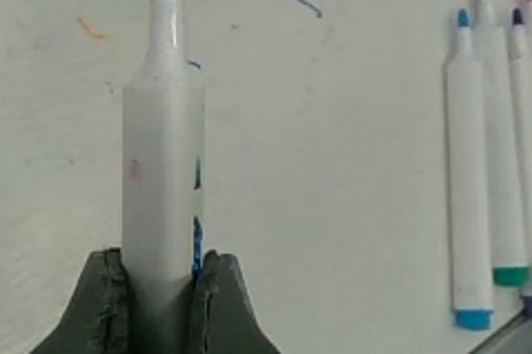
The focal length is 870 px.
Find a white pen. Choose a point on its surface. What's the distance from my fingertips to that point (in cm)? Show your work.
Where the fingertips would meet: pixel (186, 279), depth ≈ 14.8 cm
White pen: pixel (470, 250), depth ≈ 29.7 cm
Forward = object depth − fingertip depth = 29.7 − 14.8 = 14.9 cm
Right of the fingertips ≈ 8.9 cm
Down from the fingertips ≈ 1.5 cm
Total distance = √(forward² + right² + down²) = √(14.9² + 8.9² + 1.5²) = 17.4 cm
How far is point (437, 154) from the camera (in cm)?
30.3
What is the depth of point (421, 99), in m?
0.303
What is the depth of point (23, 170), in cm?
22.7
